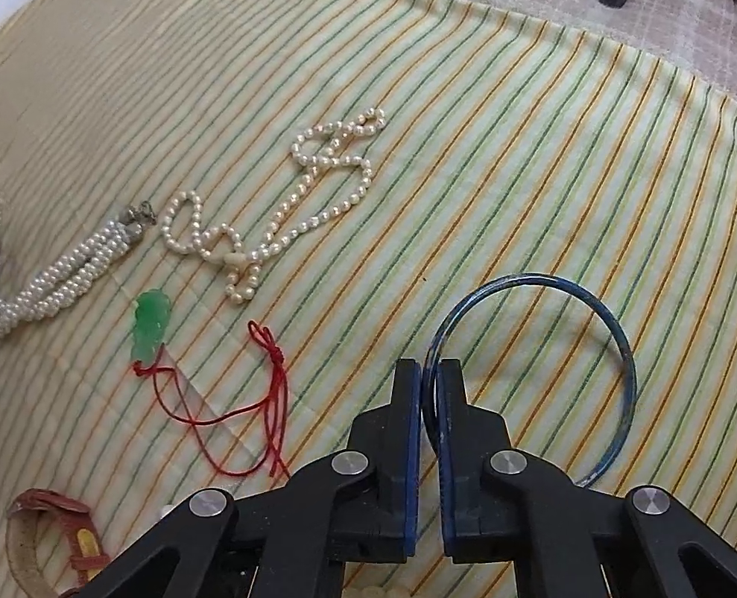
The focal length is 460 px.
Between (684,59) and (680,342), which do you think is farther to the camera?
(684,59)

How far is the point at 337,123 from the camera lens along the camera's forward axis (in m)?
0.173

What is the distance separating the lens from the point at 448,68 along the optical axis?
0.578 feet

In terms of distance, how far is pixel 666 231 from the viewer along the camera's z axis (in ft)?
0.457

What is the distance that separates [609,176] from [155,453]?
198 mm

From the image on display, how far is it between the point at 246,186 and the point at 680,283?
168 mm

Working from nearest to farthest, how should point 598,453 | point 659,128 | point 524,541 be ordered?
point 524,541 → point 598,453 → point 659,128

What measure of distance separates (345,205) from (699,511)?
16.6cm

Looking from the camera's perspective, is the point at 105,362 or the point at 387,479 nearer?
the point at 387,479

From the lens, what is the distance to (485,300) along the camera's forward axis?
145mm

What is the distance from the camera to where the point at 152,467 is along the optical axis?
0.489 feet

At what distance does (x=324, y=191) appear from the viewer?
6.68 inches

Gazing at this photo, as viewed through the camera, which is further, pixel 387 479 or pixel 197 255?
pixel 197 255

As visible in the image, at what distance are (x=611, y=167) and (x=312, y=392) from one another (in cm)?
13.5

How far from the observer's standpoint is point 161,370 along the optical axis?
0.521 feet

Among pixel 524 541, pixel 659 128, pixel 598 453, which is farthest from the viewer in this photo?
pixel 659 128

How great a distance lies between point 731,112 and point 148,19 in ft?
1.089

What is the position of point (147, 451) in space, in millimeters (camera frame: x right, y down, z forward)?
(-84, 58, 151)

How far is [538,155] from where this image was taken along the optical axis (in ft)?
0.513

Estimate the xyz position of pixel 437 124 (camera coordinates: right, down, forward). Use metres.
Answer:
(0.026, -0.068, 0.168)

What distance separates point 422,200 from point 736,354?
12.8 centimetres

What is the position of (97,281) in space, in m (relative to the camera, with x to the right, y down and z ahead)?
(-0.120, -0.005, 0.177)

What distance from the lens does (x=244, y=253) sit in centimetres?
16.3
